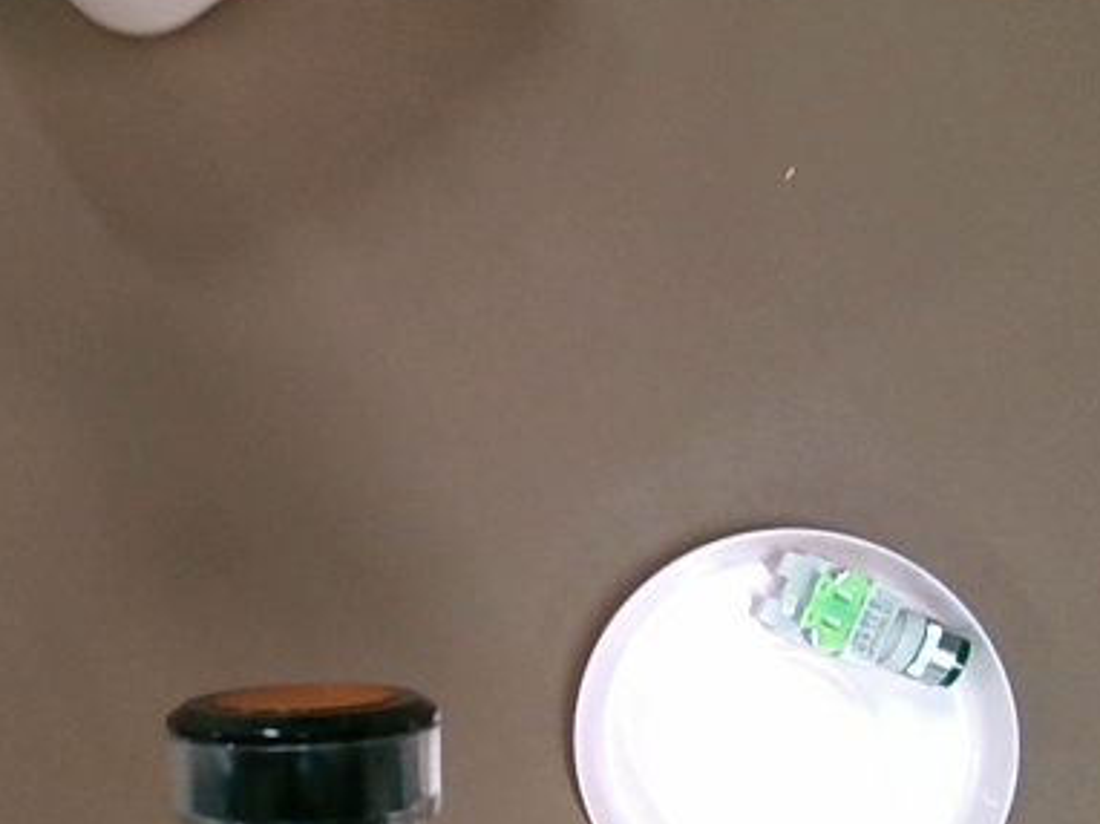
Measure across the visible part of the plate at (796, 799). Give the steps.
Real span: about 18.4 cm
Opposite edges: (577, 741), (1017, 741)
Span in pixels = 1017 - 577 = 440 px
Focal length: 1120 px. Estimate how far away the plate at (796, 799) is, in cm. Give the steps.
Depth = focal length * real span / span in pixels = 1120 * 18.4 / 440 = 46.8 cm
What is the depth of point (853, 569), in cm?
47.8
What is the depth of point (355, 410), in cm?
52.5
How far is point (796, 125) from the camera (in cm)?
49.5
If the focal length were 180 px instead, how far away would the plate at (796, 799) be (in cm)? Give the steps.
Depth = focal length * real span / span in pixels = 180 * 18.4 / 440 = 7.5 cm
